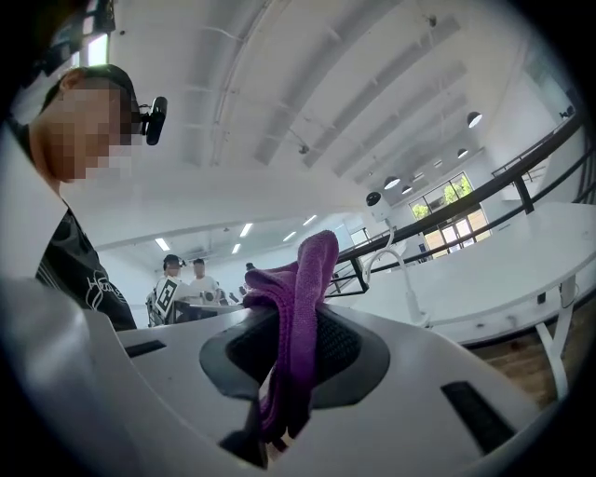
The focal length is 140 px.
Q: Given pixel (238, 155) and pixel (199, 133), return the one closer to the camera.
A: Pixel (199, 133) is the nearer one.
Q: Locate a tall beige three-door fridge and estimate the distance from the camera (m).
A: There isn't a tall beige three-door fridge in this view.
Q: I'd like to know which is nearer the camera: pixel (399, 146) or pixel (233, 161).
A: Should be pixel (233, 161).
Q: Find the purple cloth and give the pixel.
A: (304, 308)
